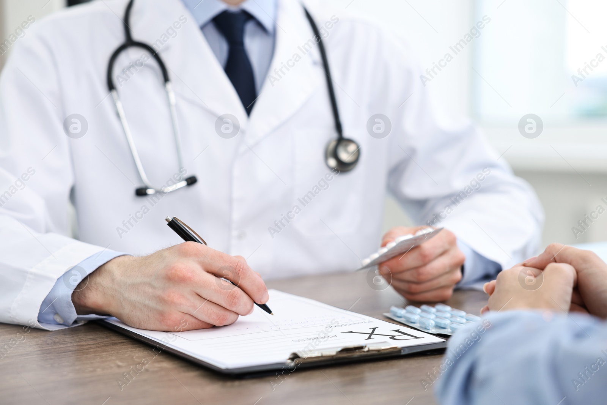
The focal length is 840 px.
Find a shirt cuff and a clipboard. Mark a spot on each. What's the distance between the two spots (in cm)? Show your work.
Shirt cuff: at (66, 287), depth ≈ 80.4 cm
Clipboard: at (289, 338), depth ≈ 71.1 cm
Gap in the image plane ≈ 21.8 cm
Depth gap = 80.4 - 71.1 = 9.3 cm
Distance = √(gap in the image plane² + depth gap²) = √(21.8² + 9.3²) = 23.7 cm
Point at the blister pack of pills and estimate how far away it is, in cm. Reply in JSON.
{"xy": [432, 318], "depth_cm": 76.4}
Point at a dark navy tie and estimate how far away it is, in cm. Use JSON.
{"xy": [237, 55], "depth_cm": 114.2}
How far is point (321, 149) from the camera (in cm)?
117.5
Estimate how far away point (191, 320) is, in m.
0.75
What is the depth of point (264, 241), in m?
1.13
